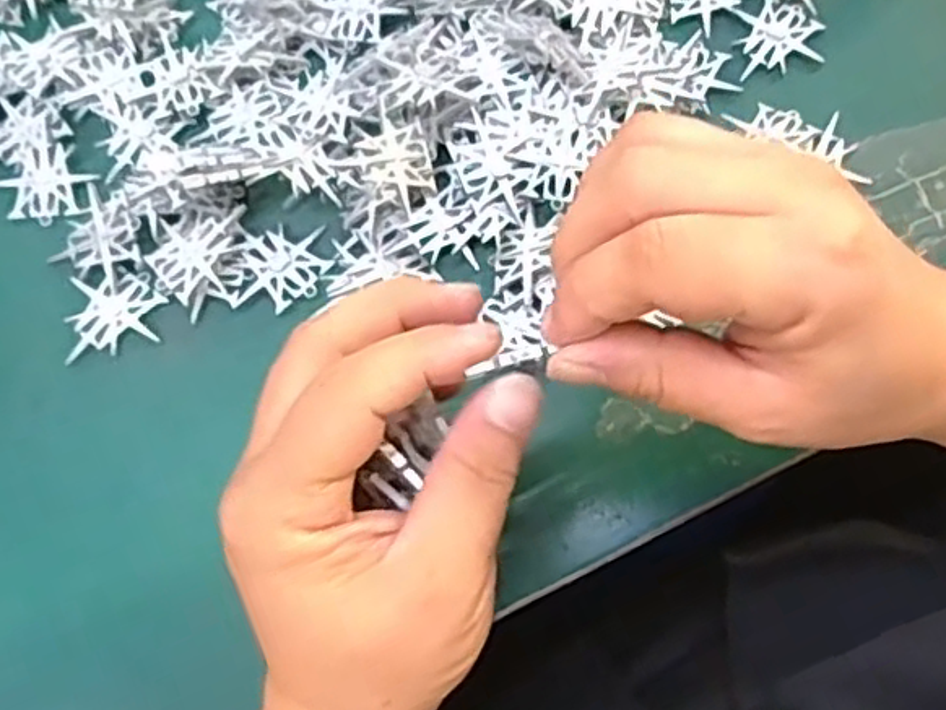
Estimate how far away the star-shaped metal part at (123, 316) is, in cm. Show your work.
Edges: (67, 362), (166, 299)
Real size: about 4.4 cm
Apparent size = sqrt((166 - 67)^2 + (362 - 299)^2) = 117 px
Focal length: about 910 px
Depth = focal length * real size / apparent size = 910 * 4.4 / 117 = 34.2 cm
